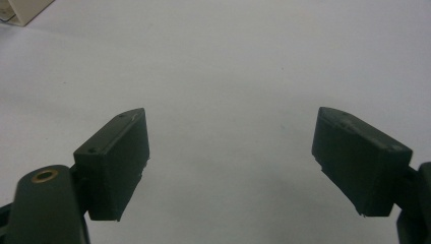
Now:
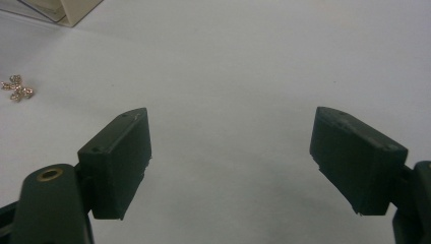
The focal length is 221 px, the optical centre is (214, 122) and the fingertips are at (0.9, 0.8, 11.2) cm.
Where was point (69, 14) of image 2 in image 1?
[19, 14]
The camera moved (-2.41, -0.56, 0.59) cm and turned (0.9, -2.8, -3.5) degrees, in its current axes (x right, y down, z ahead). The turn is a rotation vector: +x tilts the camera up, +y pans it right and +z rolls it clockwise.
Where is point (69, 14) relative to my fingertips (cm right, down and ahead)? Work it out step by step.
Same point in image 1: (19, 14)
Lens distortion: small
Without the rotation = (19, 14) rotated by (-0.9, 2.8, 3.5) degrees = (45, 12)
Disparity in x = 45 − 69 = -24 px
Pixels from centre = 45 − 214 = -169 px
Depth = (focal length × move right − pixels from centre × move ahead) ÷ disparity = (221 × (-2.41) − (-169) × 0.59) ÷ (-24) = (-532.61 − (-99.71)) ÷ (-24) = -432.9 ÷ (-24) = 18.0 cm
Right of the camera = (x − centre x) × depth ÷ focal length = (69 − 214) × 18.0 ÷ 221 = -11.8 cm
Down from the camera = (y − centre y) × depth ÷ focal length = (14 − 122) × 18.0 ÷ 221 = -8.8 cm
From the fingertips = (right, down, depth) − fingertips = (-11.8, -8.8, 18.0) − (0.9, 0.8, 11.2) = (-12.7, -9.6, 6.8) cm
Would the fingertips close on that exact spot? no
